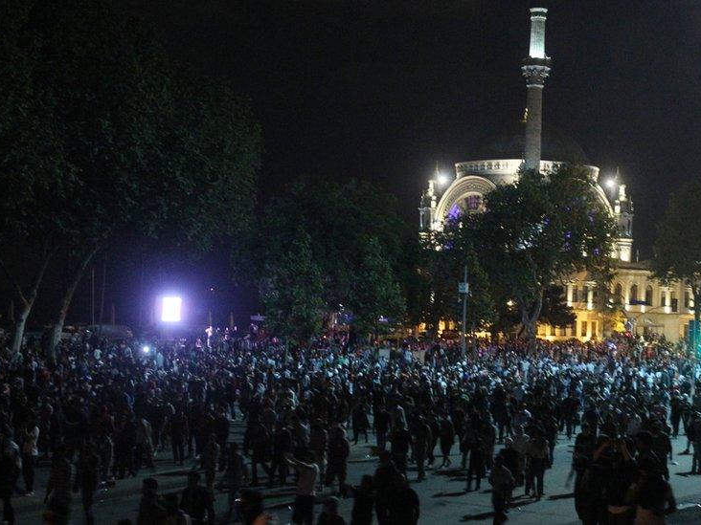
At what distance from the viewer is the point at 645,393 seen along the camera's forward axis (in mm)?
30160

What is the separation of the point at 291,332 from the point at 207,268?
26.0 meters

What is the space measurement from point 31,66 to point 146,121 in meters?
6.47

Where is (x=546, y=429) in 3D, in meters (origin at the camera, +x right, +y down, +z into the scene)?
(3.62, 3.10, 21.83)

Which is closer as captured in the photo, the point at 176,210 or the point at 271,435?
the point at 271,435

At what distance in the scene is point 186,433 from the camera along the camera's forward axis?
2204 cm

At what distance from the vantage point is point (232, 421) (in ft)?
96.8

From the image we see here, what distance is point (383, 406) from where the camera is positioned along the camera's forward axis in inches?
986

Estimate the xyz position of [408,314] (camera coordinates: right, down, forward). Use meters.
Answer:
(3.44, 3.07, 70.28)

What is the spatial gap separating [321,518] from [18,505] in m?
8.03

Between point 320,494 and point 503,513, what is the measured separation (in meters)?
4.35

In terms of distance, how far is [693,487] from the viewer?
20382mm

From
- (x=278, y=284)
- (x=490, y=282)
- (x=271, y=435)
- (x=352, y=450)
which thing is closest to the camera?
(x=271, y=435)

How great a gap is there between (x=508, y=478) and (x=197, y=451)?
318 inches

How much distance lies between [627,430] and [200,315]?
59161 millimetres

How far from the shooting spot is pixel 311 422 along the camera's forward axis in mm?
20635

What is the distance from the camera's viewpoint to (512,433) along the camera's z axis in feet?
85.0

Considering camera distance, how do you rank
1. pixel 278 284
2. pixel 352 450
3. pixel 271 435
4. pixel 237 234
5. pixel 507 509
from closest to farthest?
pixel 507 509, pixel 271 435, pixel 352 450, pixel 278 284, pixel 237 234

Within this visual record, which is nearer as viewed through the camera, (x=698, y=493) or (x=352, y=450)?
(x=698, y=493)

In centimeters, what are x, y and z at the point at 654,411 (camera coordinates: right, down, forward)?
(607, 298, 2354)

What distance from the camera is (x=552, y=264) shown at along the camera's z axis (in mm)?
64122

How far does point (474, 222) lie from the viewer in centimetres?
6798
